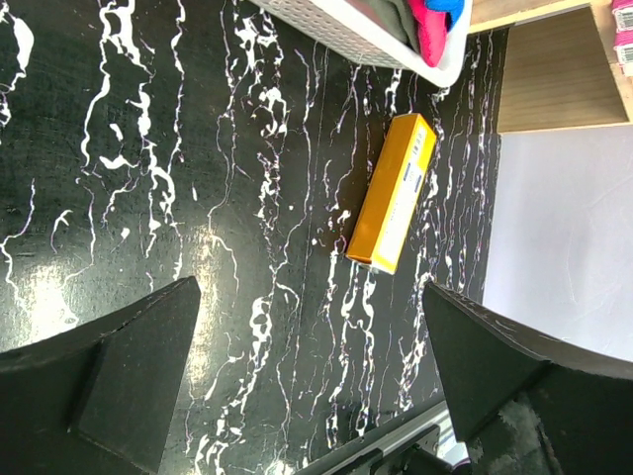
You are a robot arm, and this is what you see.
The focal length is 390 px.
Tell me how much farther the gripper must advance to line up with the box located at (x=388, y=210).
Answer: Around 220 mm
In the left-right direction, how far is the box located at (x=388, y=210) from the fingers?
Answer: 78 mm right
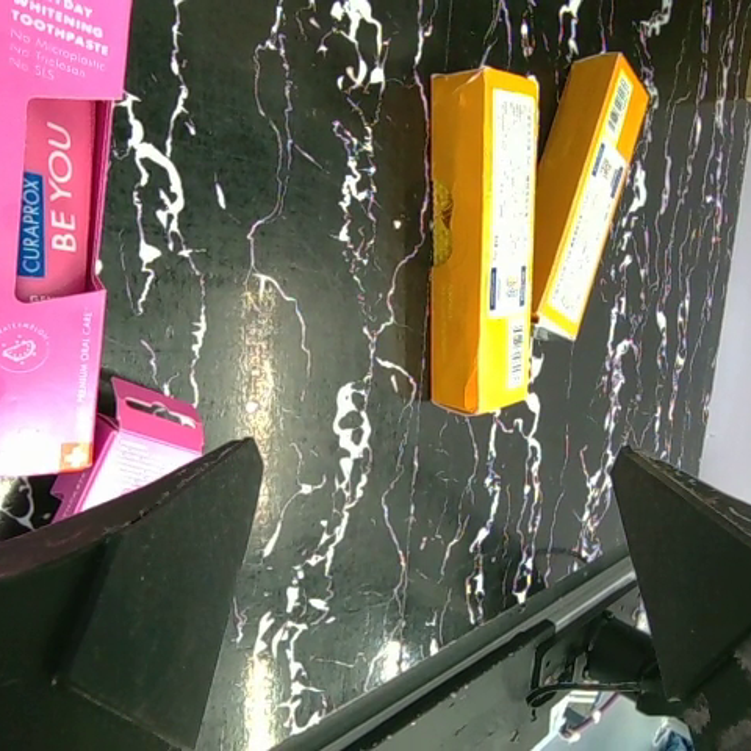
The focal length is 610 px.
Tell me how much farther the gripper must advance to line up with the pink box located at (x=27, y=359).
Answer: Around 45 mm
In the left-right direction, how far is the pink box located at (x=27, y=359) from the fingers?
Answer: 130 mm left
